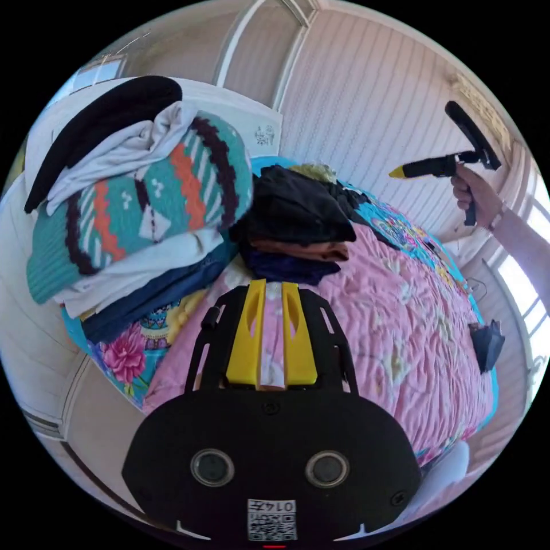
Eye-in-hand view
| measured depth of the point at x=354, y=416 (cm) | 4.0 |
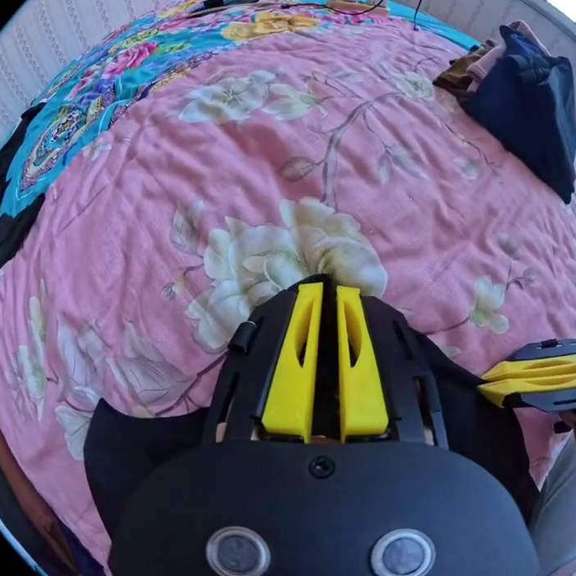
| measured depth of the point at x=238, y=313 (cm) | 16.7 |
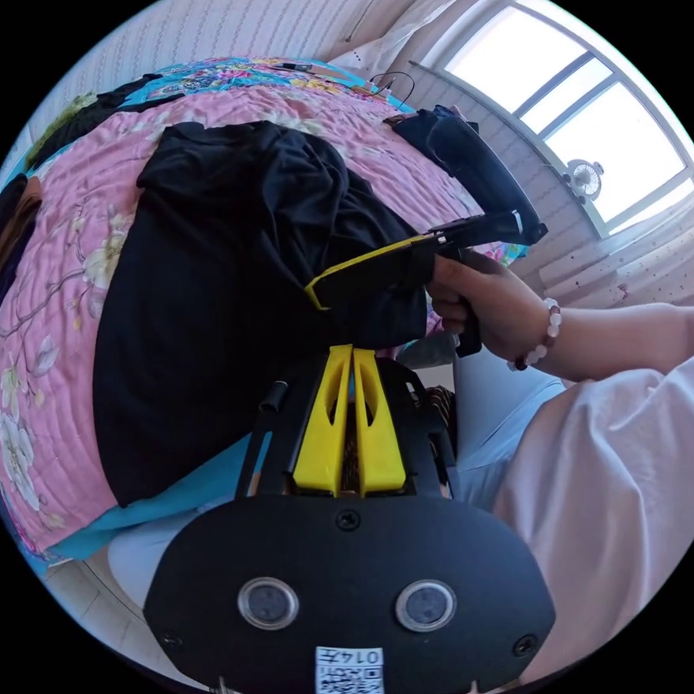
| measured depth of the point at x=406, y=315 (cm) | 26.5 |
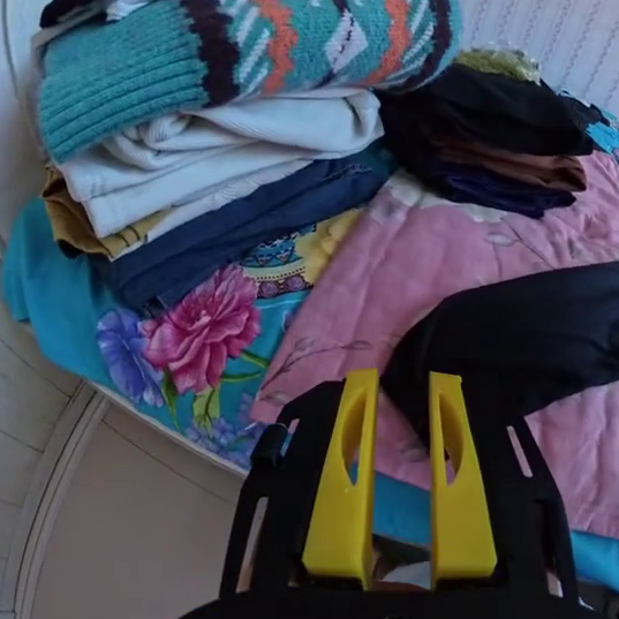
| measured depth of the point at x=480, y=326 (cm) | 20.8 |
